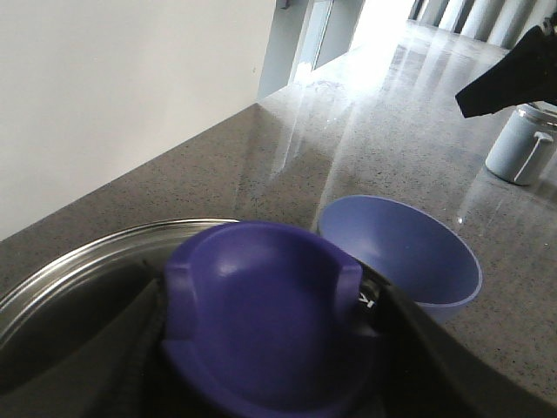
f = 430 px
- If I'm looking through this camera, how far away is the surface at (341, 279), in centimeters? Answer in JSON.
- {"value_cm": 12.1}
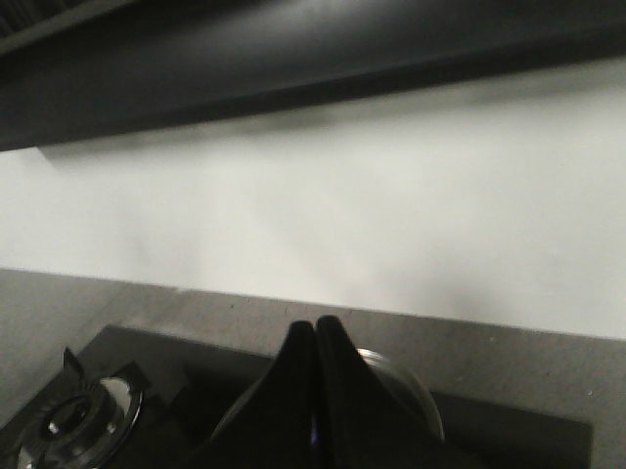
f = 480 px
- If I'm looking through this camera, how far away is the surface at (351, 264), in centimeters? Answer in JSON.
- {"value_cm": 59.3}
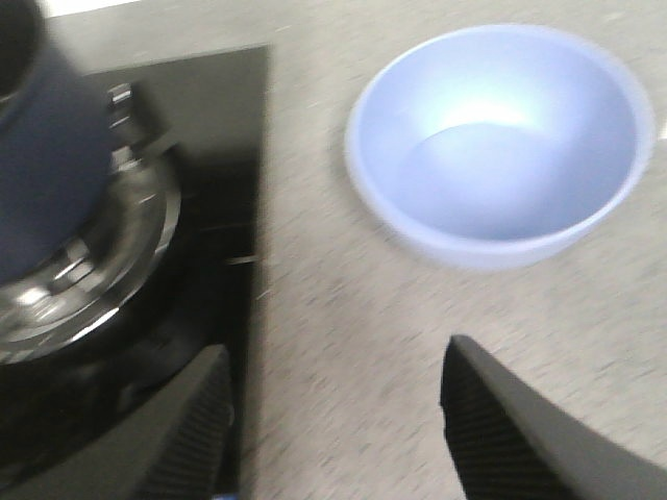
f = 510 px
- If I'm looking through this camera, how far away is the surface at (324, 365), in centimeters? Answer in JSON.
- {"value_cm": 29.4}
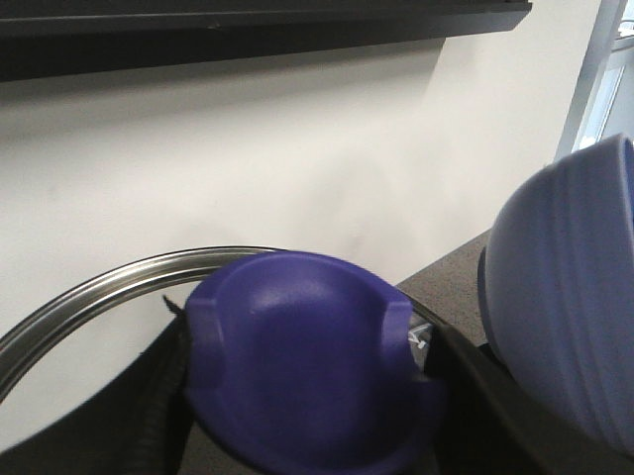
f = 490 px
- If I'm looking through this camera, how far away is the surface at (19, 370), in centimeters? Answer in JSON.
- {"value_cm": 14.5}
